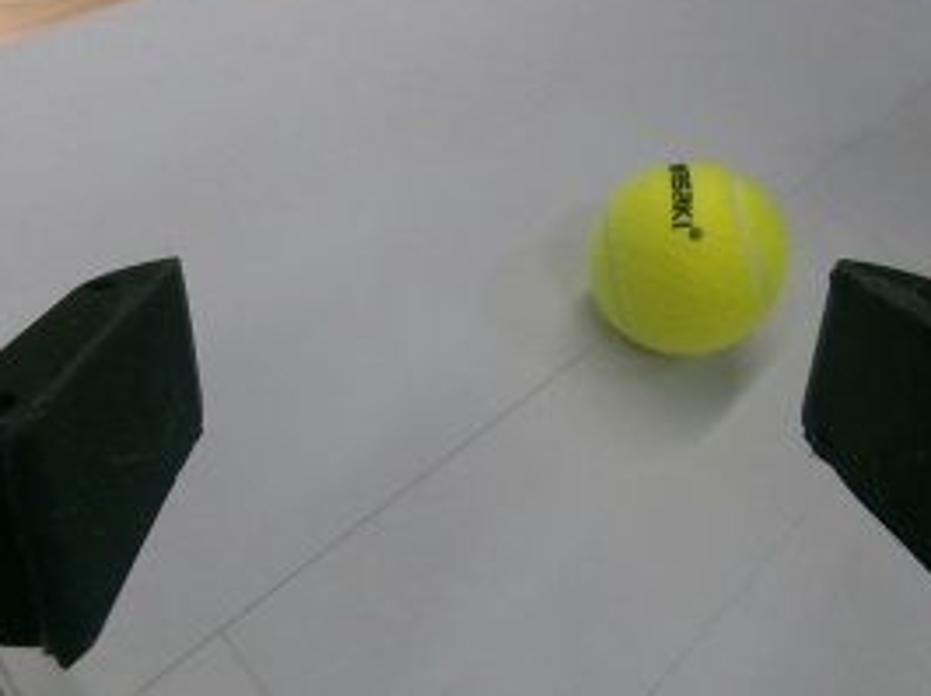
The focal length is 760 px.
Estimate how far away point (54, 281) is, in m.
0.27
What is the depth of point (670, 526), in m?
0.24
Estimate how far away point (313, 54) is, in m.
0.37
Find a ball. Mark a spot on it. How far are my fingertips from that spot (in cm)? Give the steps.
Where the fingertips would meet: at (488, 334), depth ≈ 10.8 cm
Ball: at (687, 257), depth ≈ 23.6 cm
Forward = object depth - fingertip depth = 23.6 - 10.8 = 12.8 cm
Right of the fingertips ≈ 6.8 cm
Down from the fingertips ≈ -3.0 cm
Straight-line distance = sqrt(forward^2 + right^2 + down^2) = sqrt(12.8^2 + 6.8^2 + (-3.0)^2) = 14.8 cm
